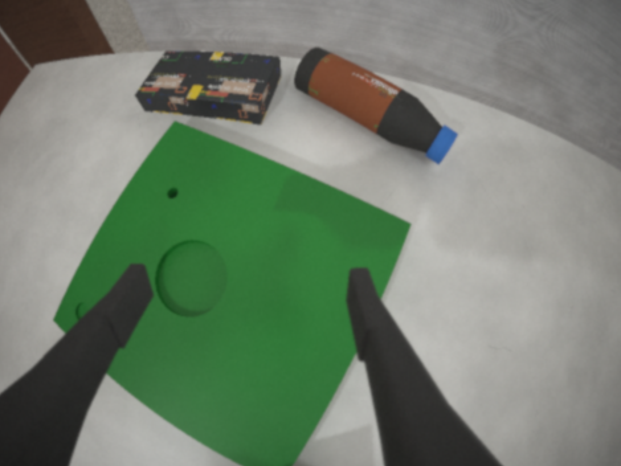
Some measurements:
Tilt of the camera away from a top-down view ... 18 degrees
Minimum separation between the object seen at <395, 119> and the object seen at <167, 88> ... 0.8 inches
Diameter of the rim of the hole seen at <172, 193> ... 0.4 inches
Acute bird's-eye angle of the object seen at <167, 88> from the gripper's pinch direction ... 14 degrees
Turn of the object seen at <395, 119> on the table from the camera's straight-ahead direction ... 57 degrees
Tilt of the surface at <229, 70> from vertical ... 90 degrees
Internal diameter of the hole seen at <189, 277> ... 2.0 inches
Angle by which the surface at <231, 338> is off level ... 0 degrees
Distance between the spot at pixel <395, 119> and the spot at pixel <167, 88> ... 7.6 inches
